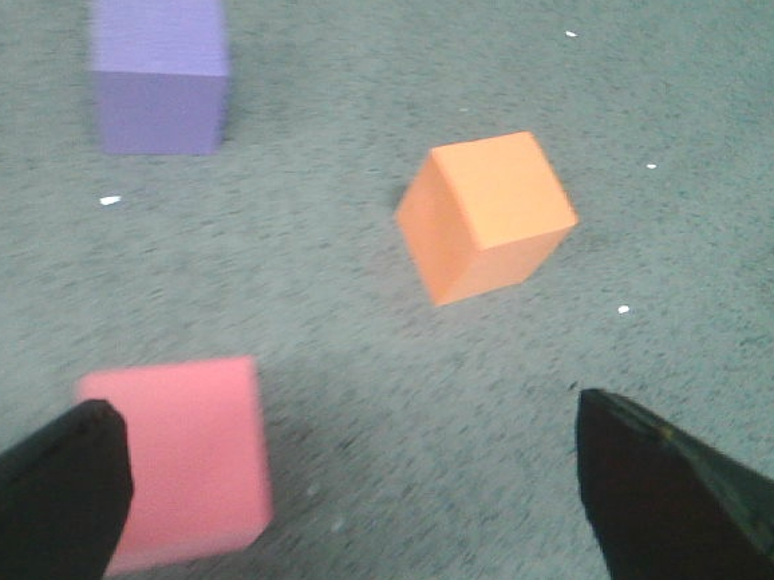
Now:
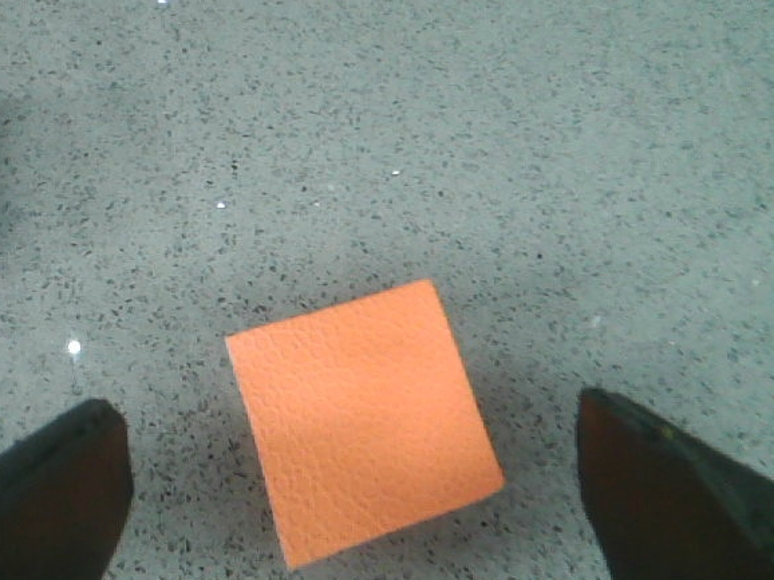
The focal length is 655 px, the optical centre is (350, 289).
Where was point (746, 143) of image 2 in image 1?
[653, 114]
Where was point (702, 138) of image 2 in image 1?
[630, 109]
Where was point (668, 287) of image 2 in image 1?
[621, 183]
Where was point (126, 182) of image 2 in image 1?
[304, 100]
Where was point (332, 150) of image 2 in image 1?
[424, 95]
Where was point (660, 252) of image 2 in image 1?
[615, 165]
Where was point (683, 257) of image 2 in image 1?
[627, 169]
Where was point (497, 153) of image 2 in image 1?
[519, 106]
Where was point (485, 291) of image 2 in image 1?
hidden
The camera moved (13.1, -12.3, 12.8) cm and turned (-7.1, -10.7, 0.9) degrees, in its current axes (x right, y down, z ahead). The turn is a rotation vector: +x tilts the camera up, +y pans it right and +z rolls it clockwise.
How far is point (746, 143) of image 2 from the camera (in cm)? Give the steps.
In image 1: (653, 114)
Lens distortion: small
Corrected for the turn = (653, 114) rotated by (7.1, 10.7, -0.9) degrees = (833, -10)
Shift in y = -10 − 143 = -153 px
Pixels from centre = -10 − 289 = -299 px
Depth = (focal length × move down − pixels from centre × move ahead) ÷ shift = (655 × (-12.3) − (-299) × 12.8) ÷ (-153) = (-8056.5 − (-3827.2)) ÷ (-153) = -4229.3 ÷ (-153) = 27.6 cm
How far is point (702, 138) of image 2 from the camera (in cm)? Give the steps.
In image 1: (630, 109)
Lens distortion: small
Corrected for the turn = (630, 109) rotated by (7.1, 10.7, -0.9) degrees = (803, -14)
Shift in y = -14 − 138 = -152 px
Pixels from centre = -14 − 289 = -303 px
Depth = (focal length × move down − pixels from centre × move ahead) ÷ shift = (655 × (-12.3) − (-303) × 12.8) ÷ (-152) = (-8056.5 − (-3878.4)) ÷ (-152) = -4178.1 ÷ (-152) = 27.5 cm
